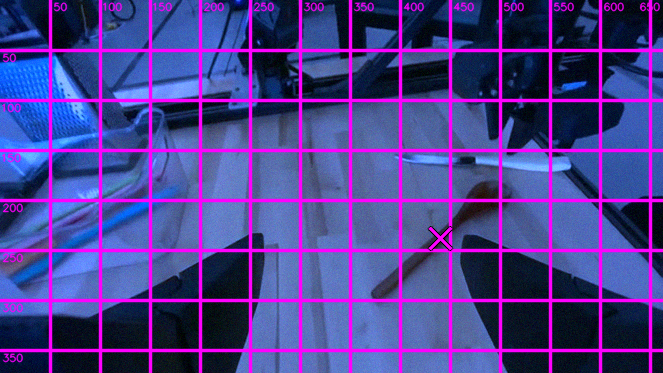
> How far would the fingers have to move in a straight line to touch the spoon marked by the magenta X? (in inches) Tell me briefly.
Looks like 10.9 in.
